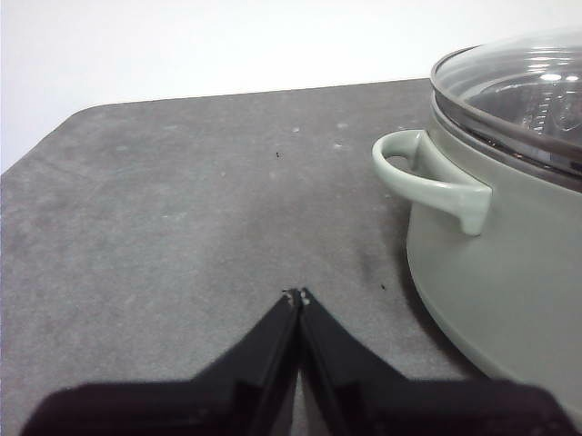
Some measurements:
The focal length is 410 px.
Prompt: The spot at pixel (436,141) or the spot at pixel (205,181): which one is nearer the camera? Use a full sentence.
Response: In this photo, of the spot at pixel (436,141) and the spot at pixel (205,181), the one closer to the camera is the spot at pixel (436,141).

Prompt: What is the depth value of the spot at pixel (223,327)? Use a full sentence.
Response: Seen from the camera, the spot at pixel (223,327) lies at a depth of 285 mm.

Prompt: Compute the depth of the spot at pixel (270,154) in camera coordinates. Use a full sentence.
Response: In this image, the depth of the spot at pixel (270,154) is roughly 521 mm.

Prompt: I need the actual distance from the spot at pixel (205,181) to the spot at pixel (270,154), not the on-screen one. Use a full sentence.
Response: The spot at pixel (205,181) and the spot at pixel (270,154) sit about 94 mm from each other.

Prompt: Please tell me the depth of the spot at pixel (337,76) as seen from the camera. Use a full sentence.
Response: The estimated depth of the spot at pixel (337,76) from the camera is 750 mm.

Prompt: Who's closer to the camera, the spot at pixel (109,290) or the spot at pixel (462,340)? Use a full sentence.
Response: Between the spot at pixel (462,340) and the spot at pixel (109,290), the nearer to the camera turns out to be the spot at pixel (462,340).

